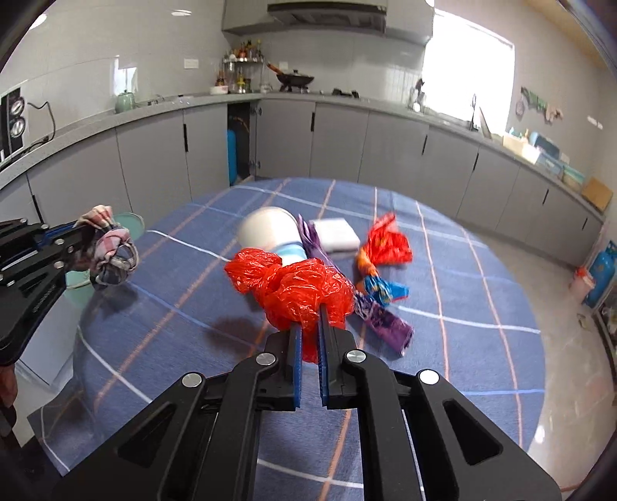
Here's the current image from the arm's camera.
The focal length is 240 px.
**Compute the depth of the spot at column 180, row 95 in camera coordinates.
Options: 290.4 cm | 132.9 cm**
132.9 cm

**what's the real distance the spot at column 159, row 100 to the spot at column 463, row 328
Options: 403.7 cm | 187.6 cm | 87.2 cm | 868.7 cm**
187.6 cm

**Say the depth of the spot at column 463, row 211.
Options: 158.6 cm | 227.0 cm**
158.6 cm

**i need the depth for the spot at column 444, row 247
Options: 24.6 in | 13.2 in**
13.2 in

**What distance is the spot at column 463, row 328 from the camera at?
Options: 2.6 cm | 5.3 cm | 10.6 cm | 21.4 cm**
21.4 cm

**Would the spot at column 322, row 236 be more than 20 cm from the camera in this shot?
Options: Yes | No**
Yes

